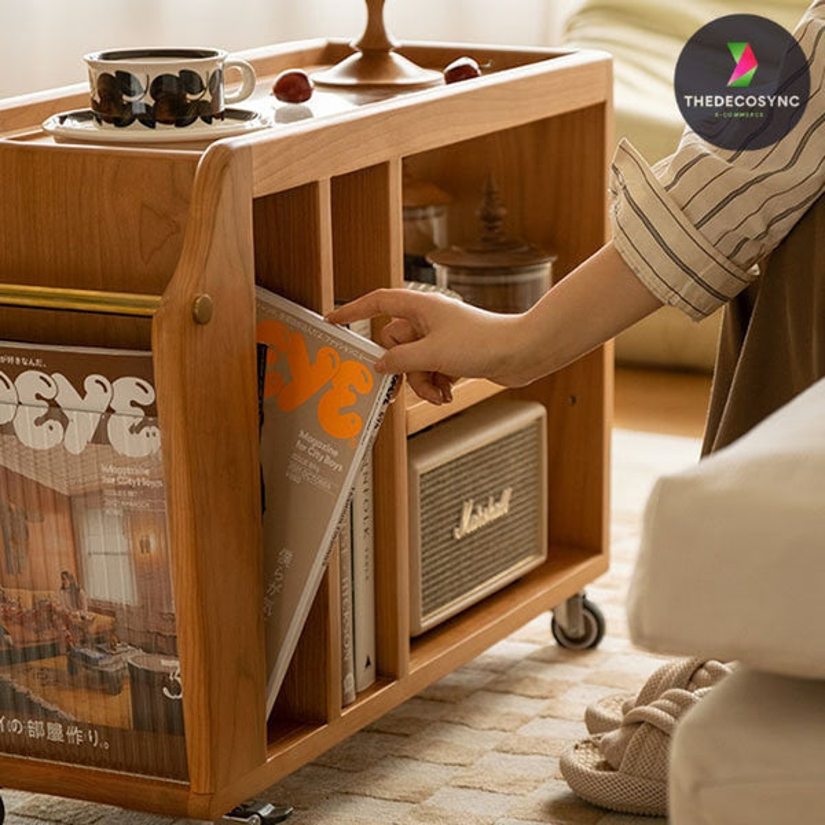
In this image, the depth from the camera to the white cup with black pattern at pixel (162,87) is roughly 72 inches.
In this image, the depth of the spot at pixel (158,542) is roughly 69 inches.
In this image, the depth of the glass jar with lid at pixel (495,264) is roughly 86 inches.
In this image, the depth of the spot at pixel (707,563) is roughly 48 inches.
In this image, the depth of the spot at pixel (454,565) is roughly 84 inches.
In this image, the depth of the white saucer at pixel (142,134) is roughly 71 inches.
